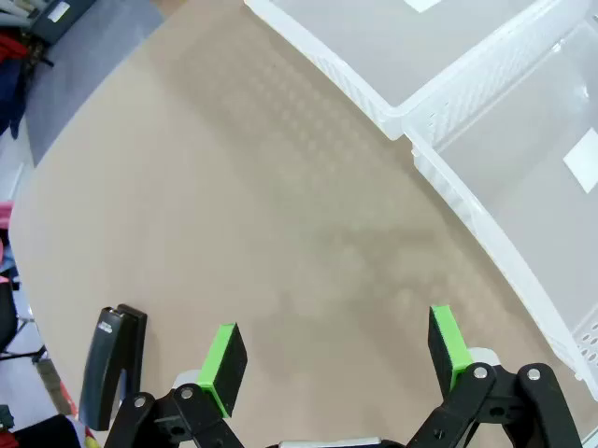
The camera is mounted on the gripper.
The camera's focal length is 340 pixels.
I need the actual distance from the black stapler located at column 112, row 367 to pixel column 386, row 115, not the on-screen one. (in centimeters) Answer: ~28.0cm
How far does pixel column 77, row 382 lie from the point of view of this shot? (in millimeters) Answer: That's 299mm.
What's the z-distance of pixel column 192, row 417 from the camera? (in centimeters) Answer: Approximately 8.5cm.
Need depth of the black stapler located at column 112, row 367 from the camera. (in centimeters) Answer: It's 23.9cm away.
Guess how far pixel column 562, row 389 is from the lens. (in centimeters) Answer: Around 19.2cm.
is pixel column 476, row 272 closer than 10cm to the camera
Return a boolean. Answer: False
